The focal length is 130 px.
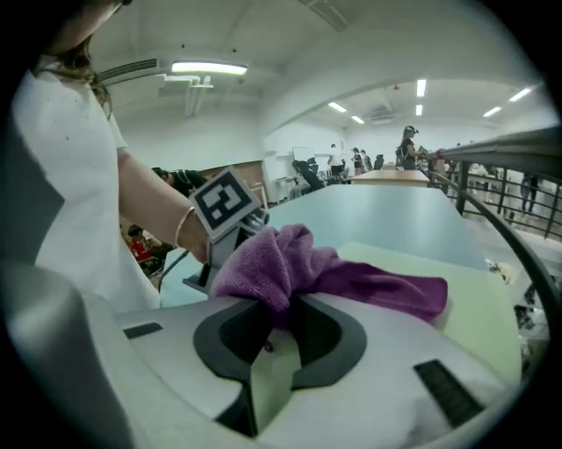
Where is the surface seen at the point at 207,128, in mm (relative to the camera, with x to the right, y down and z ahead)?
(-1775, -2274, 2632)

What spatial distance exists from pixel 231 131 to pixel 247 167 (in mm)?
1089

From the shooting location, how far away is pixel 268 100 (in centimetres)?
277.4

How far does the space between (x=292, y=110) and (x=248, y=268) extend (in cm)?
345.7

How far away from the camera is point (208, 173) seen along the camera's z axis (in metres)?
2.935

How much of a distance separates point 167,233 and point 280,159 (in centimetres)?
436.5

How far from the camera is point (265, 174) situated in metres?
3.870

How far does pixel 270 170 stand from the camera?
3.918 meters

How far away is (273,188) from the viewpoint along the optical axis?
400.6cm

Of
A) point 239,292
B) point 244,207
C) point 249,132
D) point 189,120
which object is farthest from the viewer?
point 249,132

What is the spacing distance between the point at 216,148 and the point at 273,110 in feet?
5.801

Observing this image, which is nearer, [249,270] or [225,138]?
[249,270]

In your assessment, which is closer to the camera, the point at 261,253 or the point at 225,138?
the point at 261,253

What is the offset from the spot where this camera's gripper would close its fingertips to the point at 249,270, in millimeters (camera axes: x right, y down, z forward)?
(-15, -16, -15)

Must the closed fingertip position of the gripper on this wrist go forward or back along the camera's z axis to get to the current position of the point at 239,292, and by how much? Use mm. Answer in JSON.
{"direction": "back", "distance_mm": 23}

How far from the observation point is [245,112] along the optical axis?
303.7 cm

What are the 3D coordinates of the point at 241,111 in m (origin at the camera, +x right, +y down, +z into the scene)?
(-1.046, -3.015, 2.976)

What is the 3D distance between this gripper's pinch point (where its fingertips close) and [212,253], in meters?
0.089

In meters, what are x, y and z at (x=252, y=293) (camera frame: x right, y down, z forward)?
(-0.019, 0.050, 0.083)

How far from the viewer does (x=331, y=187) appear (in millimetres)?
1001

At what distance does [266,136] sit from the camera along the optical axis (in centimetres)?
357.5

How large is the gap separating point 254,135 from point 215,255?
411.7 centimetres

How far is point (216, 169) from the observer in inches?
119.15

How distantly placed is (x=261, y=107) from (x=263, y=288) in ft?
14.562

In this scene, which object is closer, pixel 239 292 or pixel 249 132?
pixel 239 292

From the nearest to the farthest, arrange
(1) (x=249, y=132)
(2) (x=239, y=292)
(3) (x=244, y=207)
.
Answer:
(2) (x=239, y=292), (3) (x=244, y=207), (1) (x=249, y=132)
